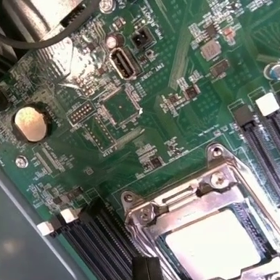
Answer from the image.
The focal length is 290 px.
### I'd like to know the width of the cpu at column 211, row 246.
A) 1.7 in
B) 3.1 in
A

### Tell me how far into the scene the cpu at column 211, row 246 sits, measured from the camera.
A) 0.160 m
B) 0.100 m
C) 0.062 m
A

